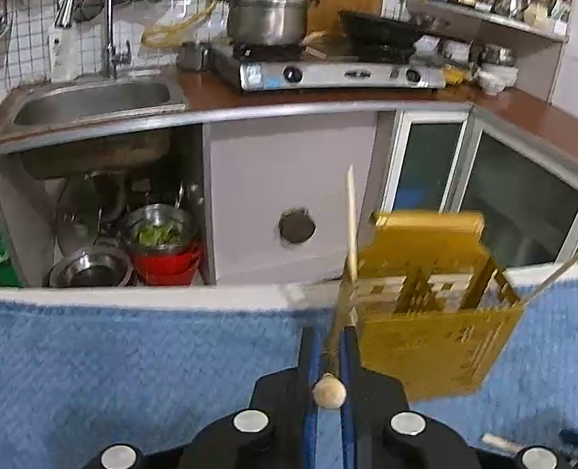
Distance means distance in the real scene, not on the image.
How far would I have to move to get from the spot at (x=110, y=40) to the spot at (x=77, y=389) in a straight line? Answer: 114.9 centimetres
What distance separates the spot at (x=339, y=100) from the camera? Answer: 112.2 centimetres
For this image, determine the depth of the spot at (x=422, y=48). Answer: 157.9 centimetres
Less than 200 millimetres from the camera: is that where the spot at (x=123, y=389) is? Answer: no
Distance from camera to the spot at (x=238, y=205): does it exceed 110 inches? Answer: no
